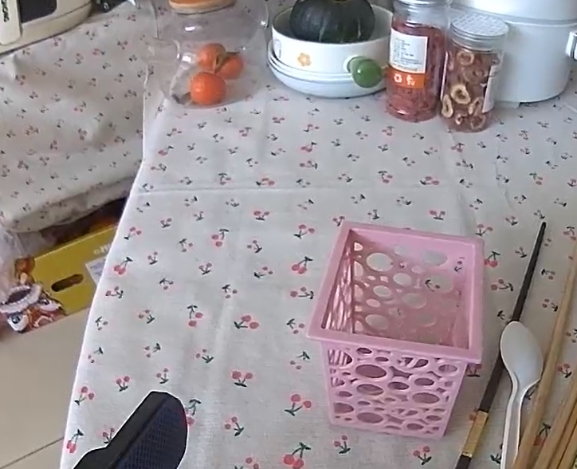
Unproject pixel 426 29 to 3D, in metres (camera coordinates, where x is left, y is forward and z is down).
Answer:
(-0.130, 0.445, -0.206)

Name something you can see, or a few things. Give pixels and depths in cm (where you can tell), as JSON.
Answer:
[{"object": "pink perforated utensil holder", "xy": [402, 329]}, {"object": "white spoon", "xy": [518, 384], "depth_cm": 27.4}]

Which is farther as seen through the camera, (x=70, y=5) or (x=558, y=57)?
(x=70, y=5)

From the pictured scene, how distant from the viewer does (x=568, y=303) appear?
32.1 cm

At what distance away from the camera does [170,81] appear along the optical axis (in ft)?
1.844

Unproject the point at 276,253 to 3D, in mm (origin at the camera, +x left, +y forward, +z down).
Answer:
(9, 393, 15)

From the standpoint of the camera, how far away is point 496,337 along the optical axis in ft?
1.022

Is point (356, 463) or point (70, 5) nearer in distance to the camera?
point (356, 463)

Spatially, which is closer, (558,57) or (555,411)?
(555,411)

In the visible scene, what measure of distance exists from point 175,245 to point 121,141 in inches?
14.99

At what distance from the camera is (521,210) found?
0.405m

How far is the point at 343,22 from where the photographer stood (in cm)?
51.8

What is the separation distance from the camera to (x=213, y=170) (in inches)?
18.65

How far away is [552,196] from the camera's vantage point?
16.29 inches

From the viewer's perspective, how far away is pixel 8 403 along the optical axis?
2.155ft

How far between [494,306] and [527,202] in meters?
0.134

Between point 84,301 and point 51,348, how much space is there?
0.098 metres

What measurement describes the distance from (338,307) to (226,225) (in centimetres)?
19.0
